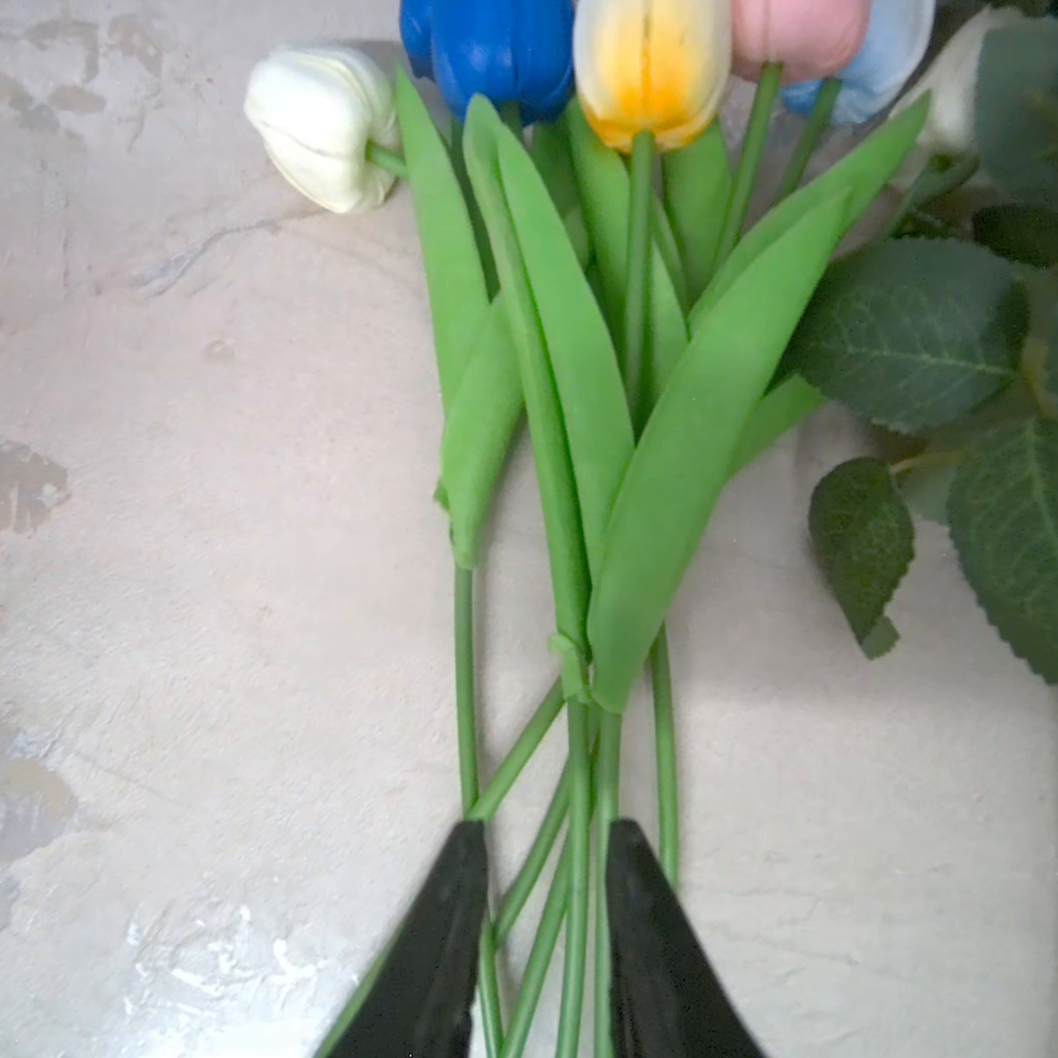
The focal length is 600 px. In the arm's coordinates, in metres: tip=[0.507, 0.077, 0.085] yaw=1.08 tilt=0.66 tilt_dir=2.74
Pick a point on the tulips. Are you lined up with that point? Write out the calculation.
Tulips: pixel (637, 412)
Going straight down, the gripper lands at: (557, 780)
Gap right in the picture ~ 0.019 m
Gap up in the picture ~ 0.079 m
Picture right, in the arm's axes = (cos(yaw), sin(yaw)) = (cos(1.08), sin(1.08)) = (0.471, 0.882)
Picture up, in the arm's axes = (-sin(yaw), cos(yaw)) = (-0.882, 0.471)
Move = gap right * picture right + gap up * picture up = 0.019 * (0.471, 0.882) + 0.079 * (-0.882, 0.471) = (-0.061, 0.054) m
Goal = tip + move = (0.507, 0.077) + (-0.061, 0.054) = (0.446, 0.131) m
Distance to move = sqrt((-0.061)**2 + 0.054**2) = 0.081 m
Lined up (within 0.02 m)? 0.081 >= 0.02, so no
